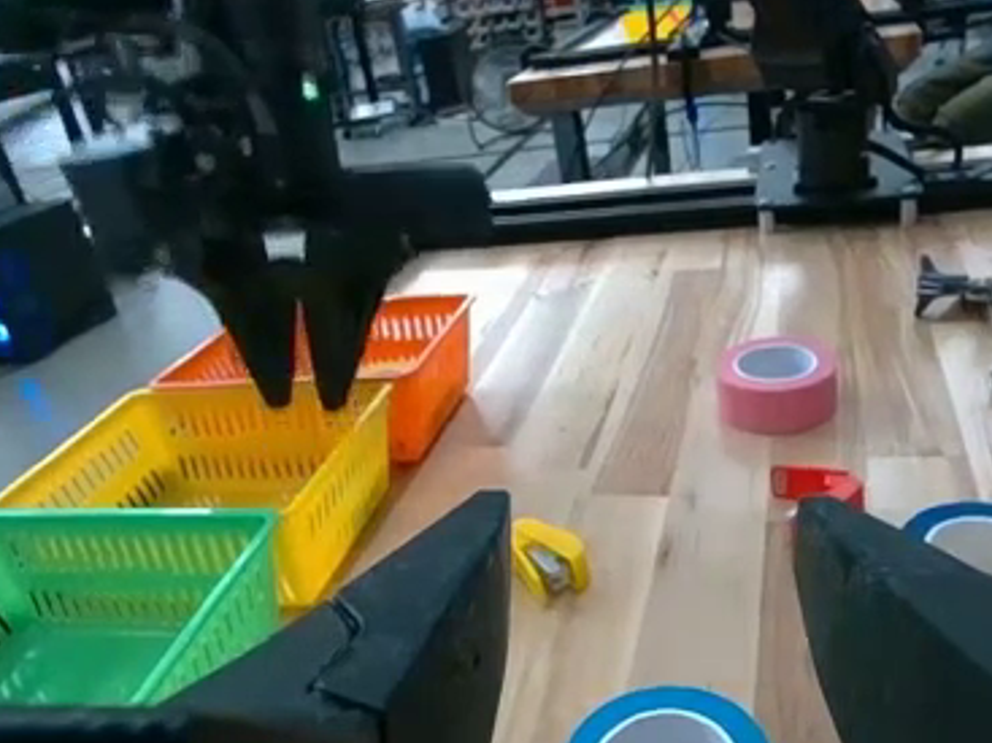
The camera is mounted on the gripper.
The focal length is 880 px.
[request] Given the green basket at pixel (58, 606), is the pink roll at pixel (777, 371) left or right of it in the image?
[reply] right
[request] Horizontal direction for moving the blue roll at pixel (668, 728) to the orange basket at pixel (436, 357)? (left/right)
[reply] left
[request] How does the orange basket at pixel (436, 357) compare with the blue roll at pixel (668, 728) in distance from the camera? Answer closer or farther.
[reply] farther
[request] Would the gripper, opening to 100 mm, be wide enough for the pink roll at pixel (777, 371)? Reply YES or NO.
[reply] YES
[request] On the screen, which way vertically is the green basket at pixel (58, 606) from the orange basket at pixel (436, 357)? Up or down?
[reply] down
